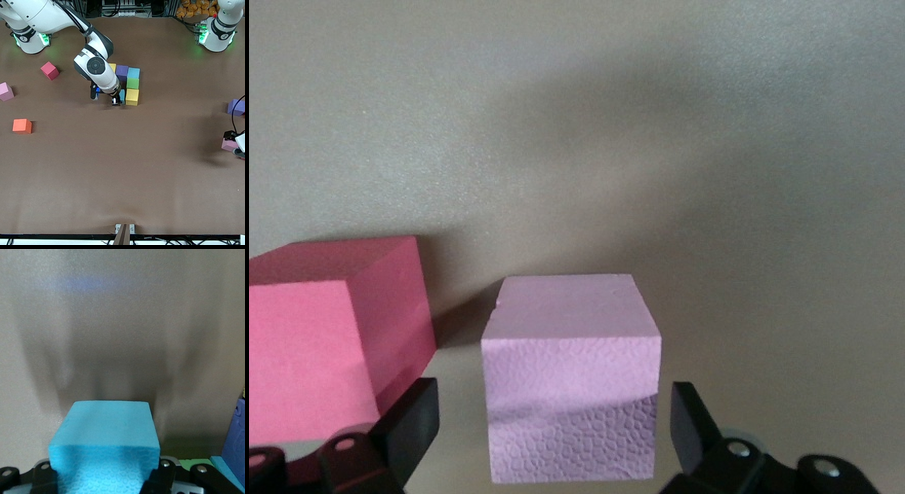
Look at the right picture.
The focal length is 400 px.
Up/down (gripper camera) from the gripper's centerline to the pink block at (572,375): Up
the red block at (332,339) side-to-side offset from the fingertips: Left 72 mm
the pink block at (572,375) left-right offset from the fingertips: Right 8 mm
